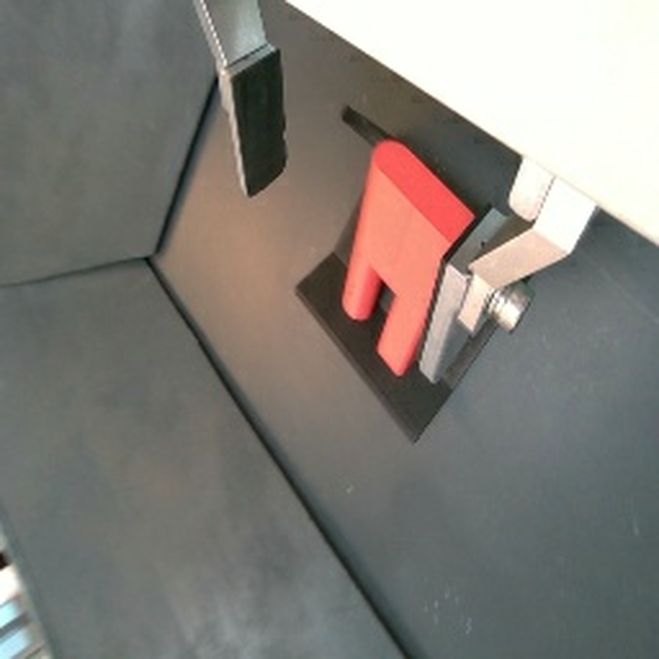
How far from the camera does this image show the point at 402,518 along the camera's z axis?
31.2cm

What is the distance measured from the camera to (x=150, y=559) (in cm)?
33.4

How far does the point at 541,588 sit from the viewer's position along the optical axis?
26.5 cm

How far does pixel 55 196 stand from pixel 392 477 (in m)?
0.377

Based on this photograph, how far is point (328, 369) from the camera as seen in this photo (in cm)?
33.5

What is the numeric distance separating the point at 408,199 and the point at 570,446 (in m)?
0.160

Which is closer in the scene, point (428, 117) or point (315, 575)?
point (428, 117)

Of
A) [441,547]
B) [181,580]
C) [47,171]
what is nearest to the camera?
[441,547]

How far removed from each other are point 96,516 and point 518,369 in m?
0.350

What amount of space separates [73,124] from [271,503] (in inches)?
12.44

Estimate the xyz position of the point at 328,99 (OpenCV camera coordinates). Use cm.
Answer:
(0.5, -13.5, 31.3)

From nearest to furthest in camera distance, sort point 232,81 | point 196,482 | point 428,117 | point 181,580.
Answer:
point 232,81 → point 428,117 → point 181,580 → point 196,482

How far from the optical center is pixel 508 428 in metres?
0.267

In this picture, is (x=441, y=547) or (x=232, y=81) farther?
(x=441, y=547)

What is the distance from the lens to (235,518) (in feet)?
1.132

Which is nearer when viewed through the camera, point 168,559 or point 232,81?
point 232,81

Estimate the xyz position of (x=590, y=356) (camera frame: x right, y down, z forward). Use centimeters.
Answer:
(16.2, 1.2, 23.9)

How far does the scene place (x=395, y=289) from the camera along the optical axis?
239 millimetres

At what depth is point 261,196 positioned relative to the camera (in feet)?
1.164

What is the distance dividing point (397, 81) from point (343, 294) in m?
0.120

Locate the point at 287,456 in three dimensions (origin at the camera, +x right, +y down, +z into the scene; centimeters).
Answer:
(-3.2, 8.7, 36.6)

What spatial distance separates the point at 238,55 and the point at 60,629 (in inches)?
14.06

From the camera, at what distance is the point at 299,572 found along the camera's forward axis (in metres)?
0.331
